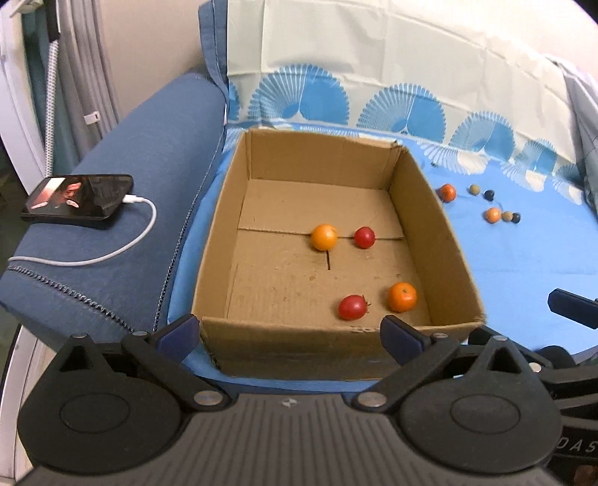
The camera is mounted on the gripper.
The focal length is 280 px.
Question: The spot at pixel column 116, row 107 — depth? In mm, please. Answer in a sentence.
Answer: The spot at pixel column 116, row 107 is at a depth of 779 mm.

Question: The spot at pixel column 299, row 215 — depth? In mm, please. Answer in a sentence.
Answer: The spot at pixel column 299, row 215 is at a depth of 446 mm.

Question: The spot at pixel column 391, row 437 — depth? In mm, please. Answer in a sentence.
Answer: The spot at pixel column 391, row 437 is at a depth of 45 mm.

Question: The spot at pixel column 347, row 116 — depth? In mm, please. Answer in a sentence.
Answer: The spot at pixel column 347, row 116 is at a depth of 666 mm.

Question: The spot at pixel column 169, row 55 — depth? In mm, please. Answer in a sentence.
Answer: The spot at pixel column 169, row 55 is at a depth of 689 mm.

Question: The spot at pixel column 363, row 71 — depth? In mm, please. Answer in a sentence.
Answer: The spot at pixel column 363, row 71 is at a depth of 588 mm.

